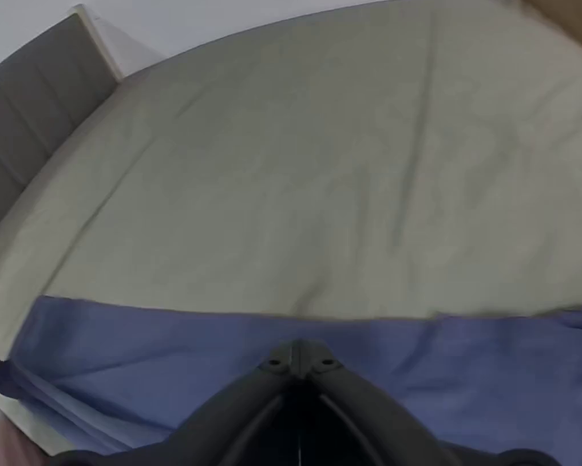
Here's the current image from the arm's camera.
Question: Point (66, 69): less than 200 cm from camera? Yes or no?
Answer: Yes.

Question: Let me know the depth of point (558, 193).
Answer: It's roughly 25.3 cm from the lens.

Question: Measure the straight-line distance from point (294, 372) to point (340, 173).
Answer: approx 30.4 cm

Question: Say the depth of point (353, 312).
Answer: Point (353, 312) sits about 25.8 cm away.

